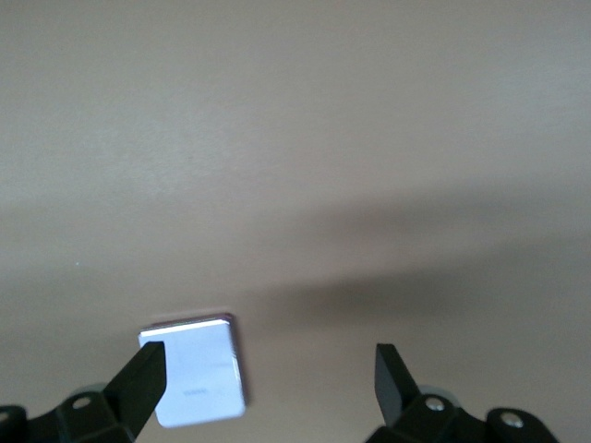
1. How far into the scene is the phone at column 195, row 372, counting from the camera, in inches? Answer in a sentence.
As far as I can tell, the phone at column 195, row 372 is 11.5 inches from the camera.
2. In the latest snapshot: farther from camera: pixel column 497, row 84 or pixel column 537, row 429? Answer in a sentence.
From the camera's viewpoint, the farther of pixel column 497, row 84 and pixel column 537, row 429 is pixel column 497, row 84.
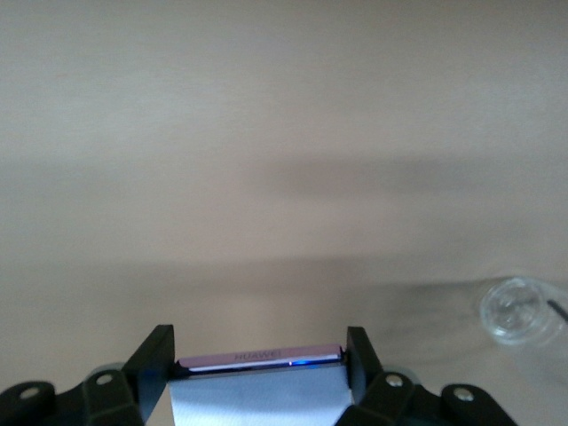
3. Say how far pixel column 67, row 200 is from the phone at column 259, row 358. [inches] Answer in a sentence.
The distance separating pixel column 67, row 200 and the phone at column 259, row 358 is roughly 8.8 inches.
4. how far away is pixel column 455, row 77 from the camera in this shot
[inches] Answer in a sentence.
From the lens, pixel column 455, row 77 is about 10.2 inches away.
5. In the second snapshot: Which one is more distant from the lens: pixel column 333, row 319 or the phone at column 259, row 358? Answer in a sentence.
Of pixel column 333, row 319 and the phone at column 259, row 358, the one farther from the camera is pixel column 333, row 319.
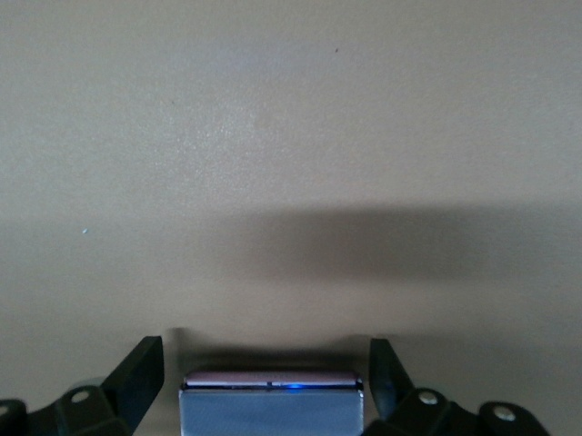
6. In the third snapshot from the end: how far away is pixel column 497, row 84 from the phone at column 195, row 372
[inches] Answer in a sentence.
The phone at column 195, row 372 and pixel column 497, row 84 sit about 13.2 inches from each other.
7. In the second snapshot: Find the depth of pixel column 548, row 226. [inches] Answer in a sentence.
Measured from the camera, pixel column 548, row 226 is 11.3 inches away.
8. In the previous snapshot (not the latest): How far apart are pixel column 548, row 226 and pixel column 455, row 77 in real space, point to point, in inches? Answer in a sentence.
Pixel column 455, row 77 lies at a distance from pixel column 548, row 226 of about 5.9 inches.
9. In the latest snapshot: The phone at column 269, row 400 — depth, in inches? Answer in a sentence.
The camera depth at the phone at column 269, row 400 is 5.4 inches.
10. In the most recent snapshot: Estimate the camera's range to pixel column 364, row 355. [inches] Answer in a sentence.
Pixel column 364, row 355 is at a depth of 5.9 inches.
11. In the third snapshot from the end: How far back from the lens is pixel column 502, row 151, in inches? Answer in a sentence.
Pixel column 502, row 151 is at a depth of 11.2 inches.
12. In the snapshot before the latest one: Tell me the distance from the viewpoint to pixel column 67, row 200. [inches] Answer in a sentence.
The depth of pixel column 67, row 200 is 10.8 inches.
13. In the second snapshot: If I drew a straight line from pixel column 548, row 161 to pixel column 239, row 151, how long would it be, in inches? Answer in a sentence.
Measured point to point, pixel column 548, row 161 and pixel column 239, row 151 are 9.8 inches apart.
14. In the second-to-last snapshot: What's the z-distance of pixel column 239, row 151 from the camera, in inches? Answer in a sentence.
The range from the camera to pixel column 239, row 151 is 10.5 inches.
